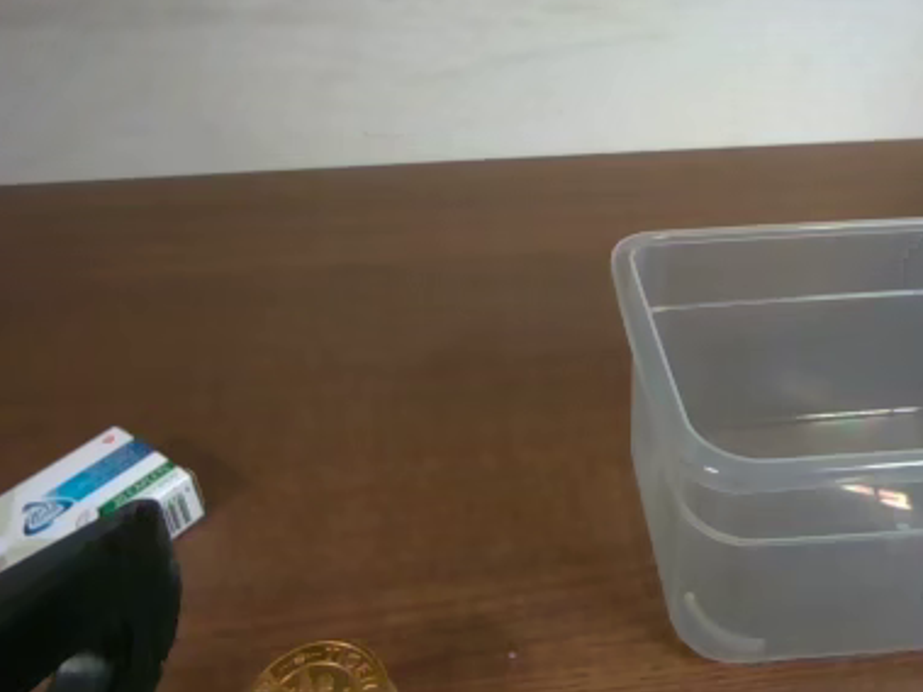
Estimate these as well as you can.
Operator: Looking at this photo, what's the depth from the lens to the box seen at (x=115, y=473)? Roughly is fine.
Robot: 30 cm
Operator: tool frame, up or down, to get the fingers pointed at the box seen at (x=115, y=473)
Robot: down
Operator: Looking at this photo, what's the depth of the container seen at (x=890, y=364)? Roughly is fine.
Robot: 35 cm
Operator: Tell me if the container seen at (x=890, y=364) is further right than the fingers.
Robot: yes
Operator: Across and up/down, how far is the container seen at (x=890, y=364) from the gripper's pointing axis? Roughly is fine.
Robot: right: 14 cm, down: 12 cm
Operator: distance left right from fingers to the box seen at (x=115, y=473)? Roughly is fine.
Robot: left: 17 cm
